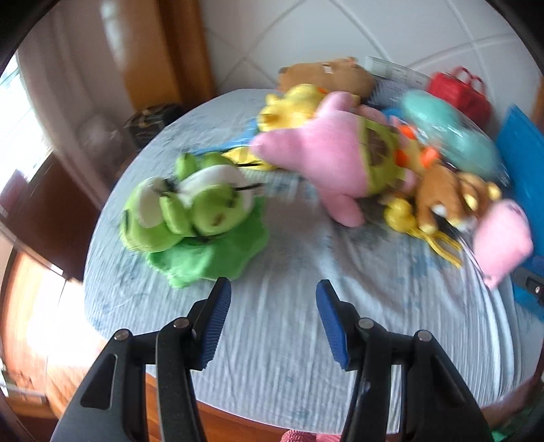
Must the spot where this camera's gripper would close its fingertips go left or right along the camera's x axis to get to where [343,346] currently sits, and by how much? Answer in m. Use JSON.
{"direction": "right", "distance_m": 0.027}

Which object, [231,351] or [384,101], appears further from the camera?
[384,101]

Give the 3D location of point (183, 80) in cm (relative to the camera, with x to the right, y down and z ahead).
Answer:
(-35.5, -60.0, 63.0)

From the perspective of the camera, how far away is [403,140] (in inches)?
11.67

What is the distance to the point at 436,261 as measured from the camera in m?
0.287

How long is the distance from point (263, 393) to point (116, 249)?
0.366m

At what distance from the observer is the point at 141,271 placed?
30.9 centimetres

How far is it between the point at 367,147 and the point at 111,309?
49.8cm

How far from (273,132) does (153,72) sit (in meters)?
0.722

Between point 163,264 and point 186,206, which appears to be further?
point 163,264

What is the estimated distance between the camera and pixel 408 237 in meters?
0.316

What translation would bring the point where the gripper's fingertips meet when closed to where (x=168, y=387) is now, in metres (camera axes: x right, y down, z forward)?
(-0.030, 0.011, -0.088)

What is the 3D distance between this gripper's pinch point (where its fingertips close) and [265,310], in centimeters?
16.2

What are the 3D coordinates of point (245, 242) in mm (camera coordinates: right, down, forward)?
(-38, 18, 308)

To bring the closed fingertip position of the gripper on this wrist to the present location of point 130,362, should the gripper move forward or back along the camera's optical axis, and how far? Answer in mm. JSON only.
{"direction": "back", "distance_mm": 80}

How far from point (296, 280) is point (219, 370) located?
0.171m

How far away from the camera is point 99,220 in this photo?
0.375 meters

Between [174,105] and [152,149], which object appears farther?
[174,105]

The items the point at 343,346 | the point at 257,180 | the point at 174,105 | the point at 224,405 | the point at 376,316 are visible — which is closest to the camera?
the point at 343,346

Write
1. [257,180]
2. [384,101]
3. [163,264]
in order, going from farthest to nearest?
[384,101] → [257,180] → [163,264]

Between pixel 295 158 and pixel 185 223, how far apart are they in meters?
0.184

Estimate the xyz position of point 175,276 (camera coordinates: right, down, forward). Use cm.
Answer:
(-14.1, 6.9, 28.1)

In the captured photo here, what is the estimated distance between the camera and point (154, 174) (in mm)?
436

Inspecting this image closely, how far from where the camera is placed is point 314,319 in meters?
0.263

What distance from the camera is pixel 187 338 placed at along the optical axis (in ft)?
0.225

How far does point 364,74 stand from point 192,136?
1.712ft

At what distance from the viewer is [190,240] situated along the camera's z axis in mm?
305
